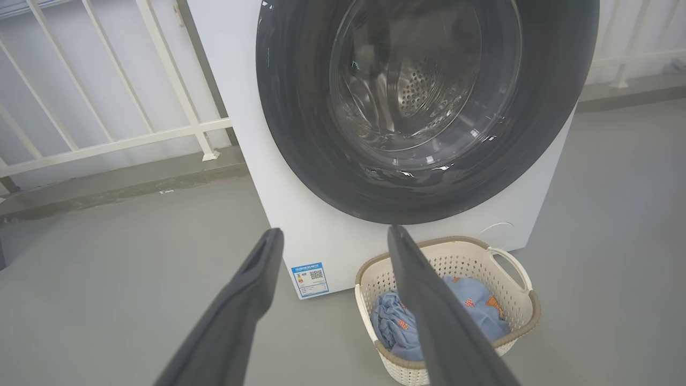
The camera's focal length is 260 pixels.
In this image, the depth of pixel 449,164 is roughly 474 millimeters.
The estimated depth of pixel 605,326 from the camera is 491 millimeters.
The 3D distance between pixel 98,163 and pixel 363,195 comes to 1307 millimeters.
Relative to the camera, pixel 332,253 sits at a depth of 546 millimeters.
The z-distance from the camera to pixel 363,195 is 446 millimeters.
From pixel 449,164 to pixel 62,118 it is 1366 millimeters.
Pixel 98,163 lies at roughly 1135 millimeters from the camera.
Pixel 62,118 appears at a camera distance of 963 millimeters.
